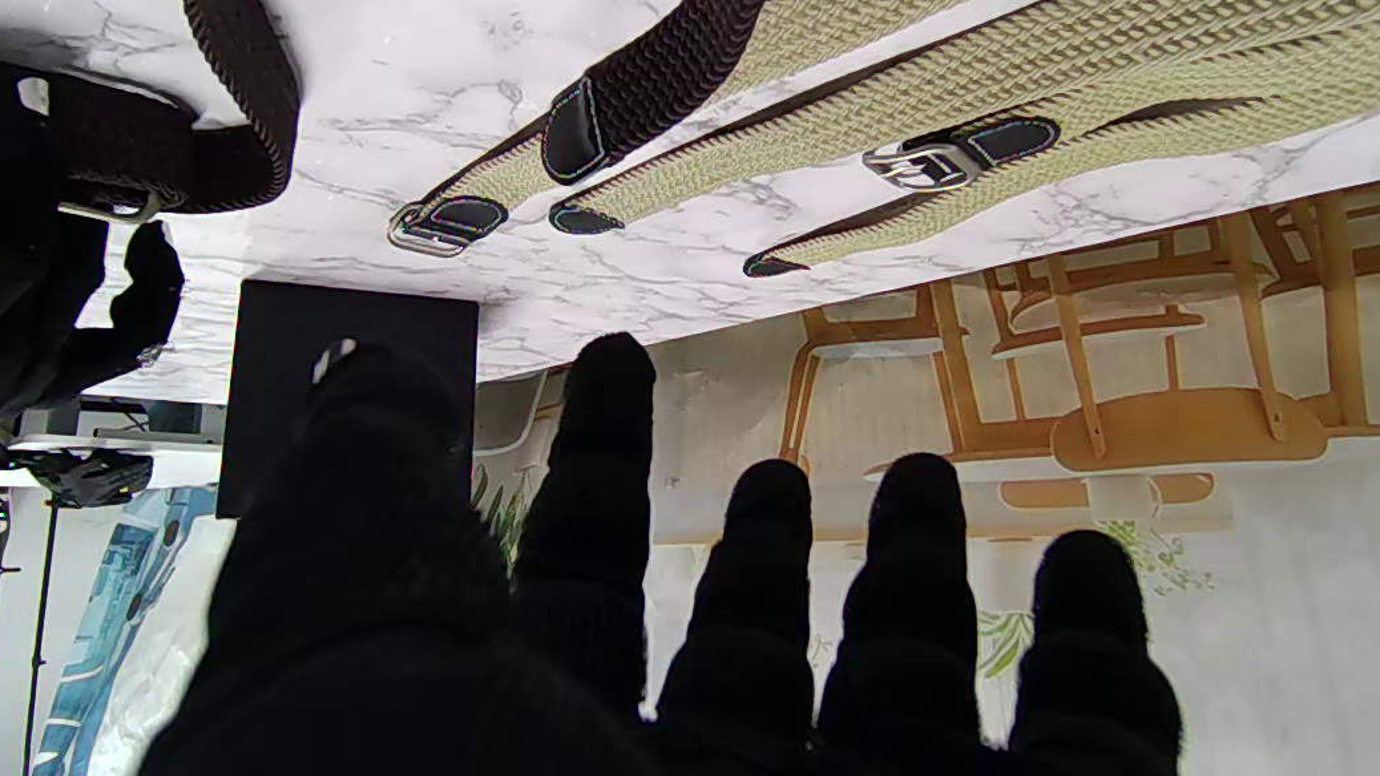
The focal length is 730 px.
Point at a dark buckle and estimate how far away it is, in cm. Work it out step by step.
Pixel: (928, 169)
Edge pixels: (876, 175), (976, 162)
Span in the image = √((976 − 876)² + (175 − 162)²) = 101 px
True span ≈ 4.5 cm
Depth = focal length × true span / span in the image = 730 × 4.5 / 101 = 32.5 cm
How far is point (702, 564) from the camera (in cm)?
70.0
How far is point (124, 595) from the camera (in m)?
2.563
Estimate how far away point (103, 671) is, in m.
2.494
